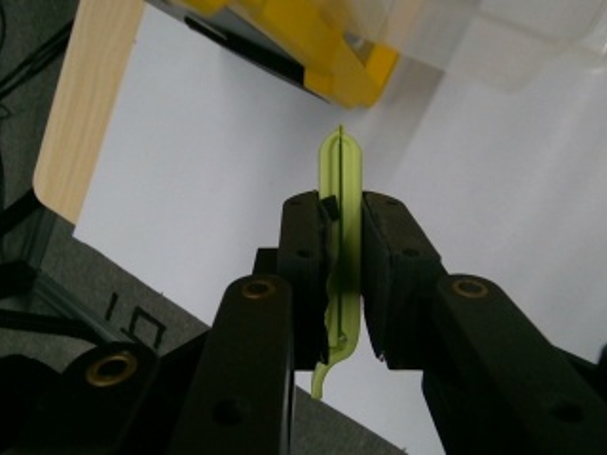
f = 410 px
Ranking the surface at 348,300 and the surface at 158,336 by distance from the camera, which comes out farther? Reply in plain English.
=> Comparing the surface at 348,300 with the surface at 158,336, the object at greater depth is the surface at 158,336.
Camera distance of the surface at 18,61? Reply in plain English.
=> The surface at 18,61 sits 128.4 centimeters from the camera.
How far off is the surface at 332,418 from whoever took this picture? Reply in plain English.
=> The surface at 332,418 lies at roughly 106.3 centimeters from the camera.
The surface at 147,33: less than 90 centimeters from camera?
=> Yes
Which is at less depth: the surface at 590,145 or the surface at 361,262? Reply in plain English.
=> Of the surface at 590,145 and the surface at 361,262, the camera is closer to the surface at 361,262.
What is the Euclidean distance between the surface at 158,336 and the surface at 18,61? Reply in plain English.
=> distance from the surface at 158,336 to the surface at 18,61 is roughly 95.3 centimeters
